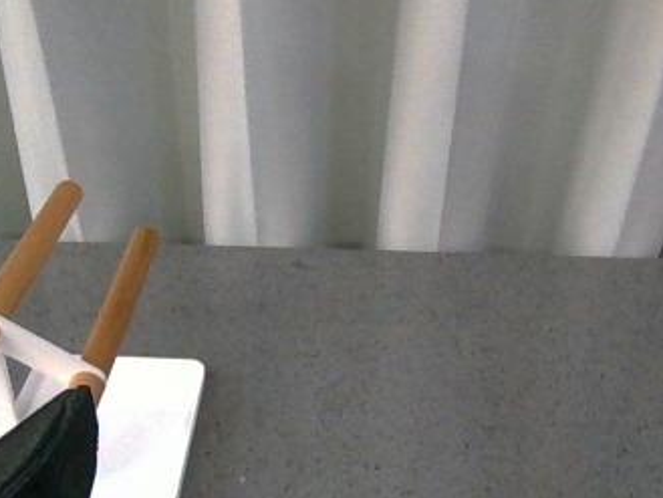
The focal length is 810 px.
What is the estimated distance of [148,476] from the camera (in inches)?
17.34

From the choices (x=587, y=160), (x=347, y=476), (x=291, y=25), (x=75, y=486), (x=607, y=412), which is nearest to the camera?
(x=75, y=486)

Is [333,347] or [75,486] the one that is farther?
[333,347]

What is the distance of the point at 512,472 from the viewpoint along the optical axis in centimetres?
45.7

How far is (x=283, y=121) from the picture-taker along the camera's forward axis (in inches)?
23.91

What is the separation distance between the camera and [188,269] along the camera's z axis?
2.104 ft

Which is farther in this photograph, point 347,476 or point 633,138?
point 633,138

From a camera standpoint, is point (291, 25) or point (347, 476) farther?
point (291, 25)

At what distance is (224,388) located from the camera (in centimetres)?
51.4

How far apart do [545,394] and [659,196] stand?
9.05 inches

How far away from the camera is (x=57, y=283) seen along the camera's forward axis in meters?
0.617

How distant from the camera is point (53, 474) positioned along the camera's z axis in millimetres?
86

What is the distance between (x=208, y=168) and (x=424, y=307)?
20.2cm

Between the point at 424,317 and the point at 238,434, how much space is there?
17.8cm

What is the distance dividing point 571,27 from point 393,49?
13.3 cm

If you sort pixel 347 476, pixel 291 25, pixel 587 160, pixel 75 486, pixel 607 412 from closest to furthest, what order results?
1. pixel 75 486
2. pixel 347 476
3. pixel 607 412
4. pixel 291 25
5. pixel 587 160

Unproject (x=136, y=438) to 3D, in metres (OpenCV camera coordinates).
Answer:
(-0.113, 0.109, 0.465)

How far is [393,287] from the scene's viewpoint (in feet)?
2.058

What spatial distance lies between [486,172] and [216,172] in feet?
0.702

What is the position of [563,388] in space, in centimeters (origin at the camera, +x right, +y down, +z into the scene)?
(15.2, 9.1, 52.6)

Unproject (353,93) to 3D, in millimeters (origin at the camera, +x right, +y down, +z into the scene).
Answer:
(17, -120, 624)

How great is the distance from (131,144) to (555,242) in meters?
0.365

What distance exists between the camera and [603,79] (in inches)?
23.97
